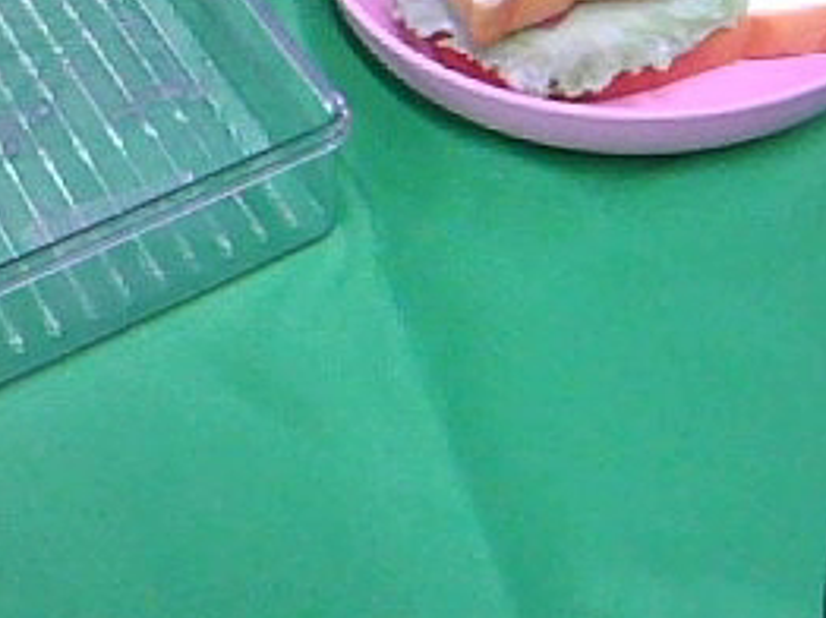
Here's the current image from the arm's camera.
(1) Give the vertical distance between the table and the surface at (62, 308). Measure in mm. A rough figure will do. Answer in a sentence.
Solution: It's 22 mm up.
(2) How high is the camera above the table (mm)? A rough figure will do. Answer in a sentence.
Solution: It's 355 mm up.
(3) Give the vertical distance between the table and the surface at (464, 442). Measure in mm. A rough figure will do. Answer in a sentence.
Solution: It's 0 mm up.
